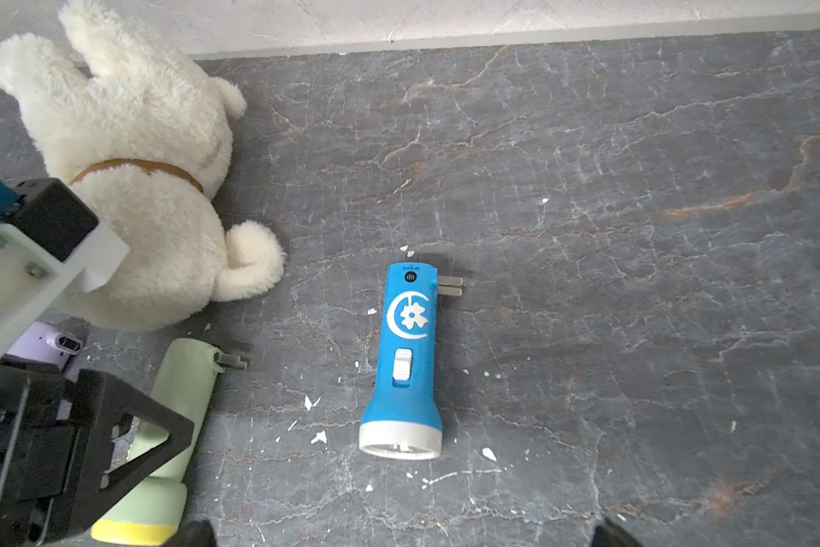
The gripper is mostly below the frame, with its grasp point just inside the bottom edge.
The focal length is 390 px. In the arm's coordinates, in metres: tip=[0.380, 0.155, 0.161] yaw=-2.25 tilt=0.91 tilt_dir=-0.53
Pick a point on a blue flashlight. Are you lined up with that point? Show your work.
Blue flashlight: at (403, 354)
Going straight down, the gripper lands at: (457, 524)
Error right in the picture ≈ -0.025 m
Error up in the picture ≈ 0.085 m
Picture right, in the arm's axes = (cos(yaw), sin(yaw)) = (cos(-2.25), sin(-2.25)) = (-0.628, -0.778)
Picture up, in the arm's axes = (-sin(yaw), cos(yaw)) = (0.778, -0.628)
Move = error right · picture right + error up · picture up = -0.025 · (-0.628, -0.778) + 0.085 · (0.778, -0.628) = (0.082, -0.034) m
New position = tip + move = (0.380, 0.155) + (0.082, -0.034) = (0.462, 0.121) m
Distance to move = √(0.082² + (-0.034)²) = 0.089 m
Lined up (within 0.02 m)? 0.089 ≥ 0.02, so no
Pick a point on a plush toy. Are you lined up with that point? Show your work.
Plush toy: at (142, 168)
Going straight down, the gripper lands at: (457, 524)
Error right in the picture ≈ -0.207 m
Error up in the picture ≈ 0.212 m
Picture right, in the arm's axes = (cos(yaw), sin(yaw)) = (cos(-2.25), sin(-2.25)) = (-0.628, -0.778)
Picture up, in the arm's axes = (-sin(yaw), cos(yaw)) = (0.778, -0.628)
Move = error right · picture right + error up · picture up = -0.207 · (-0.628, -0.778) + 0.212 · (0.778, -0.628) = (0.295, 0.028) m
New position = tip + move = (0.380, 0.155) + (0.295, 0.028) = (0.675, 0.183) m
Distance to move = √(0.295² + 0.028²) = 0.296 m
Lined up (within 0.02 m)? 0.296 ≥ 0.02, so no
